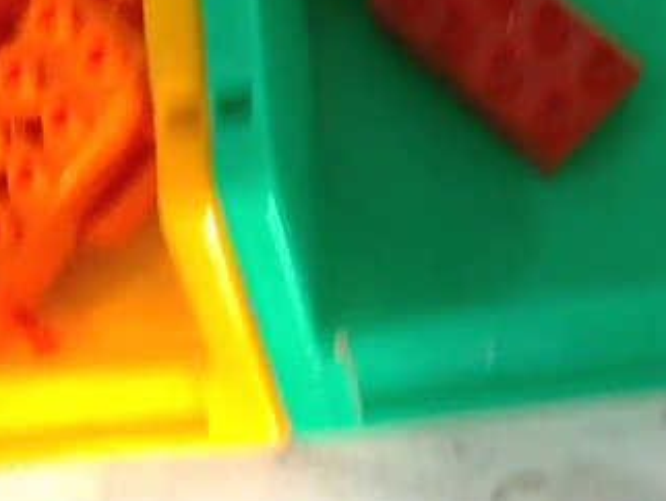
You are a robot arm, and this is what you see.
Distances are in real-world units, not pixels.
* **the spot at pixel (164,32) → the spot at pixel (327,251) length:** 0.069 m.
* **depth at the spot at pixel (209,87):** 0.142 m.
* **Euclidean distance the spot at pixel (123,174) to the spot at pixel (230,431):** 0.069 m.
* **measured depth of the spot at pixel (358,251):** 0.211 m.
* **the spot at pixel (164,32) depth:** 0.147 m.
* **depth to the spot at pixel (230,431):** 0.173 m.
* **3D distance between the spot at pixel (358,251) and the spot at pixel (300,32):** 0.057 m.
